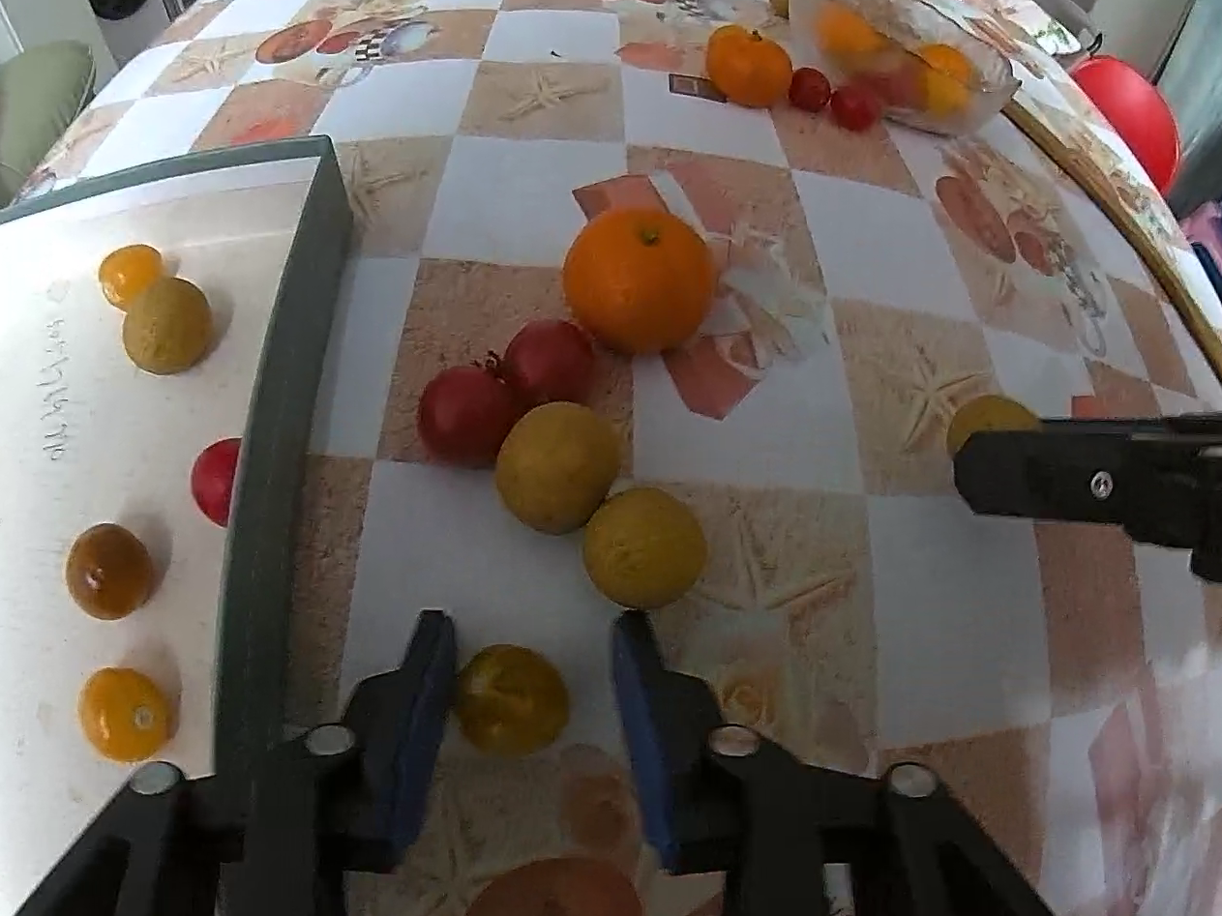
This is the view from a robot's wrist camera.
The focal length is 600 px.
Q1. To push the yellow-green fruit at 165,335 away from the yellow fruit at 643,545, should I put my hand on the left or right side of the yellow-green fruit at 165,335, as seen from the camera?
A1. Right.

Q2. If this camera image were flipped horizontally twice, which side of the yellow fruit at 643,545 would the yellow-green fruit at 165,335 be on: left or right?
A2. Left.

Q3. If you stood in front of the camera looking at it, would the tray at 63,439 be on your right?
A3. Yes.

